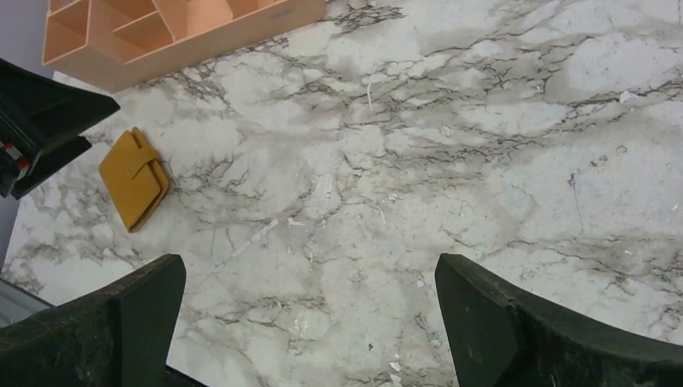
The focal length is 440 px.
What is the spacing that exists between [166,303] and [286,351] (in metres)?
0.276

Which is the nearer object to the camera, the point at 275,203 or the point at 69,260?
the point at 275,203

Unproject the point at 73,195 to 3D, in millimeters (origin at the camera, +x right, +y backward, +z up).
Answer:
(-359, -571, -3)

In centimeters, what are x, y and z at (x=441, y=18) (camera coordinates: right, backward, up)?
(8.4, -37.5, 14.8)

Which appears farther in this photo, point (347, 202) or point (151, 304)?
point (347, 202)

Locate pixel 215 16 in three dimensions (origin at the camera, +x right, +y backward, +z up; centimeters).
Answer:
(-13.5, -46.8, 18.9)

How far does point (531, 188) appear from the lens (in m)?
0.317

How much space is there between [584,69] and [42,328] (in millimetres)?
349

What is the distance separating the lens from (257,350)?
1.303 feet

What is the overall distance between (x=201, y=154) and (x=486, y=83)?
299 mm

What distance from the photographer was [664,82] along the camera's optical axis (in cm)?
29.3

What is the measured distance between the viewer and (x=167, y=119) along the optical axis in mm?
510

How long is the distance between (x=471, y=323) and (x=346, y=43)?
348mm

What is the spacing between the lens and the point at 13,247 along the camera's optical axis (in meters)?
0.616

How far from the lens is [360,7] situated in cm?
41.4

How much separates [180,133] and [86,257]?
0.677ft

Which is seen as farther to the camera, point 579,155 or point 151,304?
point 579,155

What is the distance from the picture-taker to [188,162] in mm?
482

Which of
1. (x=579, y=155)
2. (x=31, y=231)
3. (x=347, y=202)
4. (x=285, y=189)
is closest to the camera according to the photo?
(x=579, y=155)

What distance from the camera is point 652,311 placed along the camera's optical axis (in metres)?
0.272

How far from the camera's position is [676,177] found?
280 millimetres

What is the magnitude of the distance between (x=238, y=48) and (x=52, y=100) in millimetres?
208

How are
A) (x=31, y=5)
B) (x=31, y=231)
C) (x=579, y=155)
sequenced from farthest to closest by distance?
(x=31, y=5)
(x=31, y=231)
(x=579, y=155)
